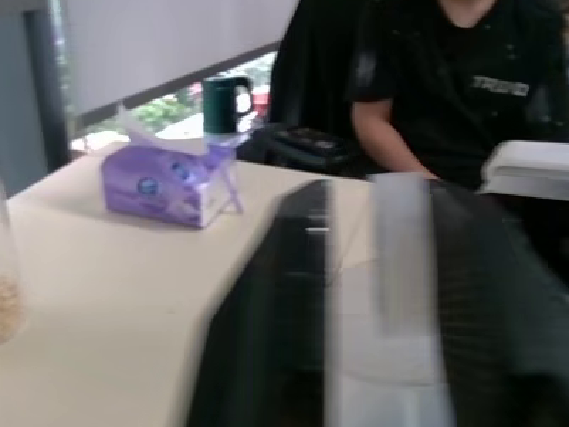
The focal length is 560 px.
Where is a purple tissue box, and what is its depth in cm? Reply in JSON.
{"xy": [170, 186], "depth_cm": 55.8}
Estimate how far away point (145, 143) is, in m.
0.584
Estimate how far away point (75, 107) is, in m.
0.889
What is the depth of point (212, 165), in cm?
56.8
